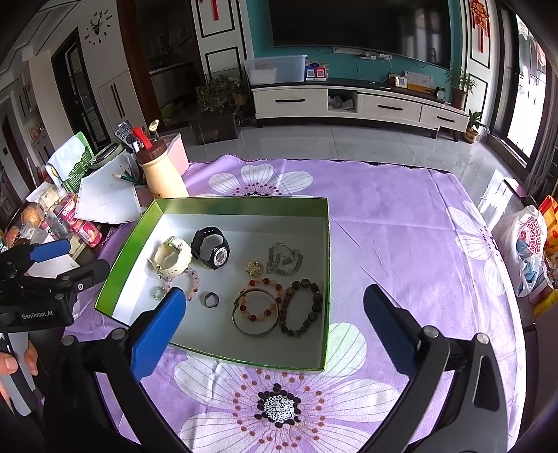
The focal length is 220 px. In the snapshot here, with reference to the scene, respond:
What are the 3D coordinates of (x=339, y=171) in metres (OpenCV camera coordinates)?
(0.136, -0.118, 0.436)

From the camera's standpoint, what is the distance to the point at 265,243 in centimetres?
32.1

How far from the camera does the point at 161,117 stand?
86.26 inches

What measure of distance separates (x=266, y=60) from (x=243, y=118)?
58.3cm

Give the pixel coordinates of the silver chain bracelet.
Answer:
(284, 261)

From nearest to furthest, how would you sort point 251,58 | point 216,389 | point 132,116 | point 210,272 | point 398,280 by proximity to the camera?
point 216,389 → point 398,280 → point 210,272 → point 251,58 → point 132,116

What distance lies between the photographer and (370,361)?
191mm

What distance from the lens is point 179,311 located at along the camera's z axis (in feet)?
0.324

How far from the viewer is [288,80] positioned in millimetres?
1421

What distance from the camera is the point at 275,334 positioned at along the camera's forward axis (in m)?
0.227

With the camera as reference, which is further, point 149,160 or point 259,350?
point 149,160

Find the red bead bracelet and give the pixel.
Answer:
(262, 297)

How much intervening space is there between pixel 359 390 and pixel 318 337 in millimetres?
82

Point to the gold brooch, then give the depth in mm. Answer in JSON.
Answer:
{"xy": [255, 266], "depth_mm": 282}

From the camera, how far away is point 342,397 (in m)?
0.168

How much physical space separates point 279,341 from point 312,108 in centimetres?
172.9

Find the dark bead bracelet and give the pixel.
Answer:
(301, 307)

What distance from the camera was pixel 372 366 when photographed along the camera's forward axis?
7.35 inches

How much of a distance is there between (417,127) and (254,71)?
4.868 ft

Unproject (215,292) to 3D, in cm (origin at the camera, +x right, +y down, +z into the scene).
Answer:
(-8.2, 8.9, 27.1)

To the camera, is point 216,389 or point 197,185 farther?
point 197,185
